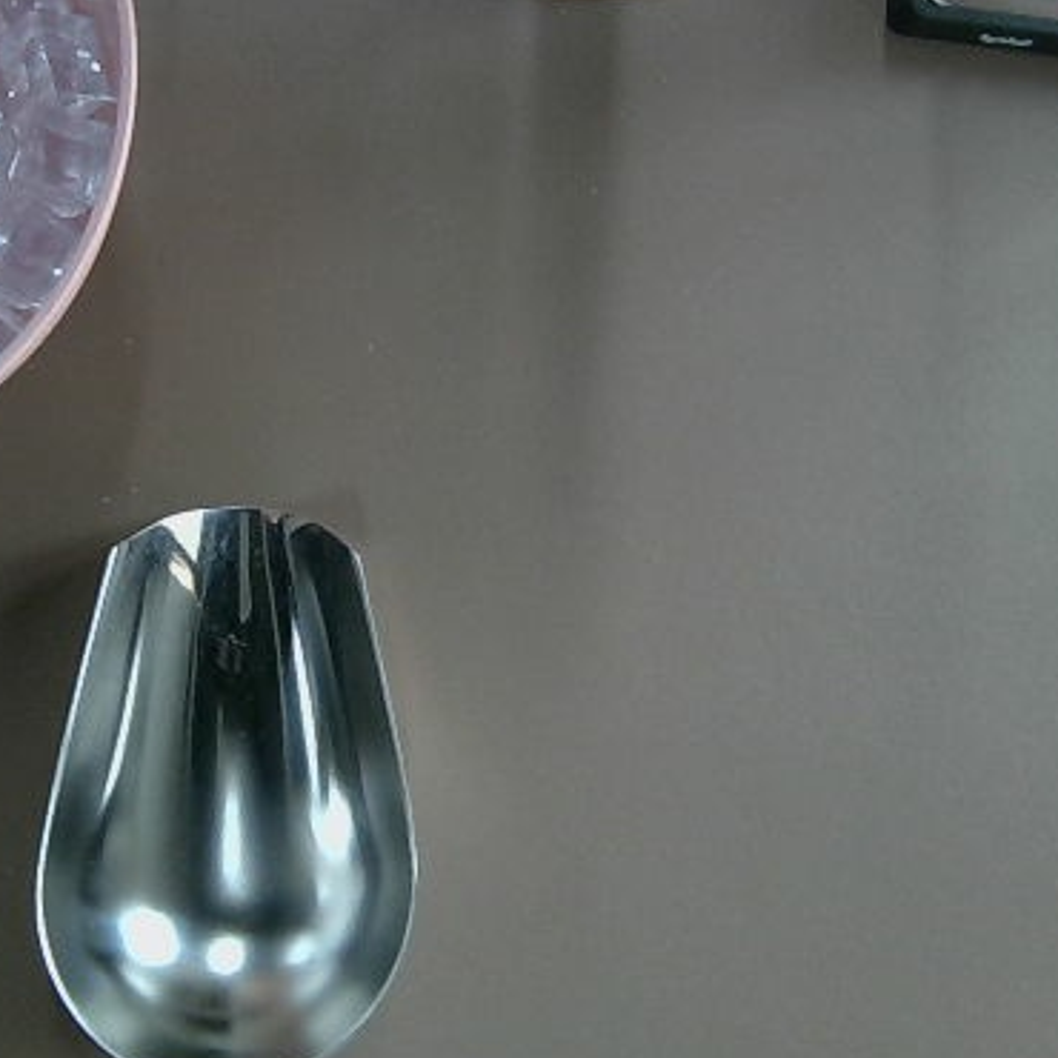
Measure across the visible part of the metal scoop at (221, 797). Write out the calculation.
True size ≈ 9.2 cm
Endpoints: (52, 797), (404, 797)
Apparent size = 404 - 52 = 352 px
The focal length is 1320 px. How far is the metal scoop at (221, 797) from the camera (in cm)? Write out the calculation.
Distance from the camera = focal length · true size / apparent size = 1320 · 9.2 / 352 = 34.5 cm
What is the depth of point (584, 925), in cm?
38.0
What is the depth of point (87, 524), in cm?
38.4
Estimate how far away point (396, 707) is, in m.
0.384
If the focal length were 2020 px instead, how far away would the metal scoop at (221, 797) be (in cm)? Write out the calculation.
Distance from the camera = focal length · true size / apparent size = 2020 · 9.2 / 352 = 52.8 cm
